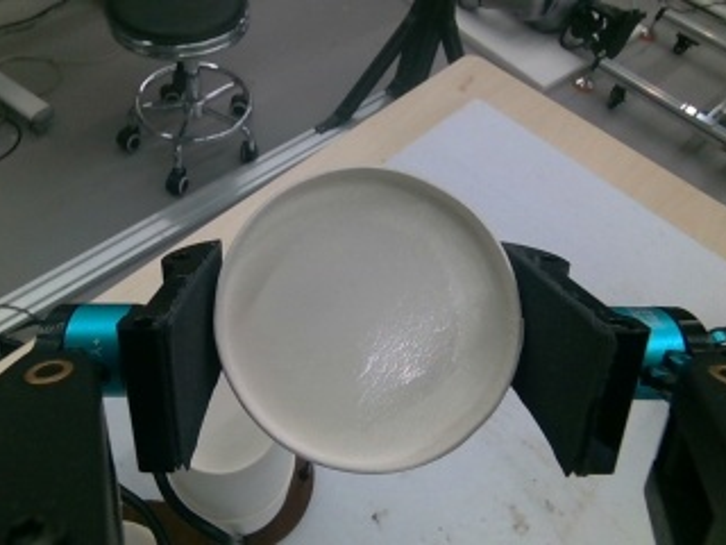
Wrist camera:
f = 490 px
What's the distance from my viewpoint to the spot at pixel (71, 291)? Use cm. 108.9
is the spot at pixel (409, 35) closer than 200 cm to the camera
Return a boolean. true
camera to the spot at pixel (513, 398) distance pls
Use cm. 45.9
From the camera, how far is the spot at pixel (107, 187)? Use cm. 126.9
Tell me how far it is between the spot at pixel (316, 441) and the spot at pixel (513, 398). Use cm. 40.7
